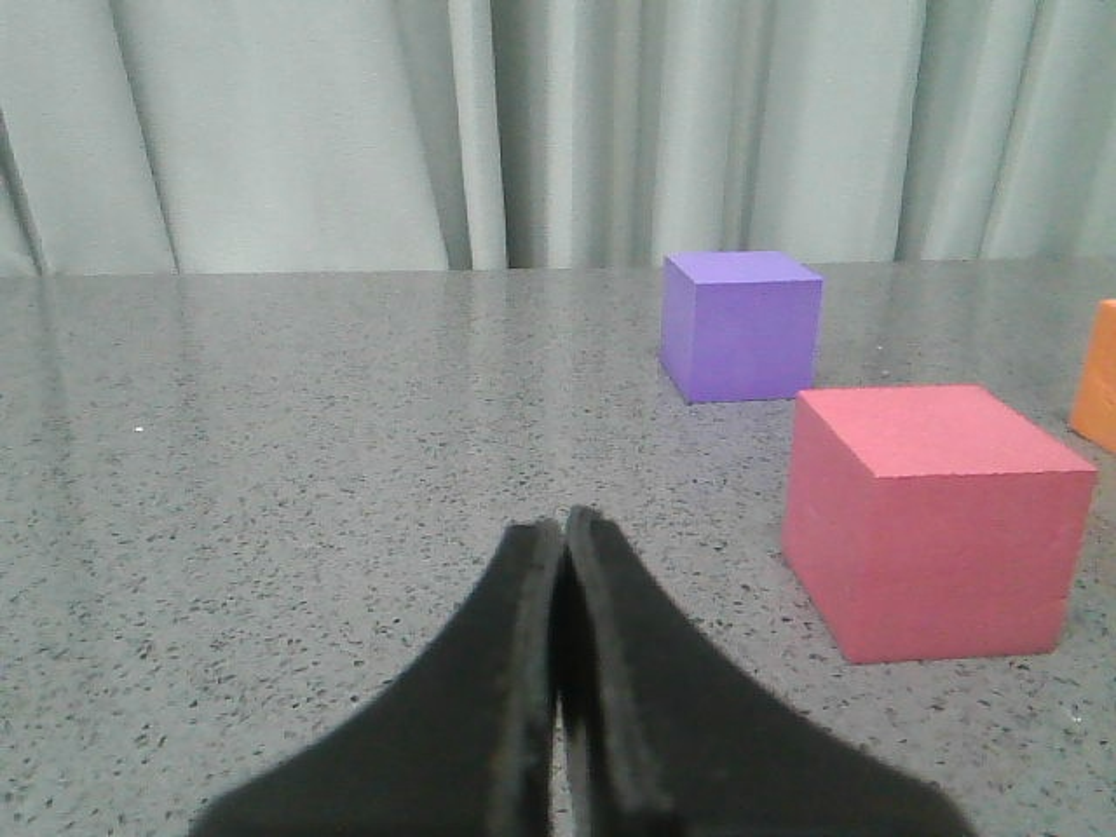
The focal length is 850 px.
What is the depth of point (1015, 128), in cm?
65.7
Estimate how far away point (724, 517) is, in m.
0.312
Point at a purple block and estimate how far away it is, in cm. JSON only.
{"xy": [741, 313], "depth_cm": 39.6}
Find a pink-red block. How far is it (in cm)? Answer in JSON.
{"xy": [939, 510], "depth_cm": 22.3}
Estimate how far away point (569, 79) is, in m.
0.613
